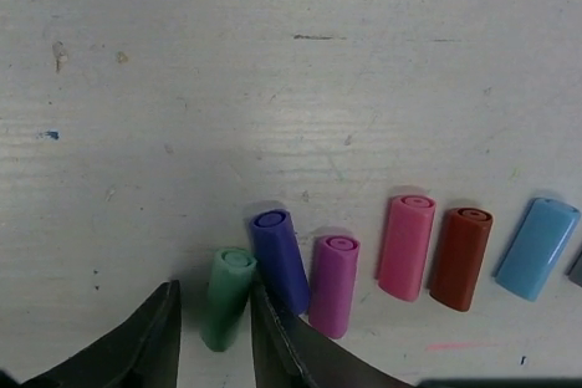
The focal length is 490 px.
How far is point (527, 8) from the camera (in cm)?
12.4
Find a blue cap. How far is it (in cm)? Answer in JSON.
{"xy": [547, 226], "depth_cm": 14.5}
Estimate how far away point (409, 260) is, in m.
0.144
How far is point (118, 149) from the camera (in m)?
0.131
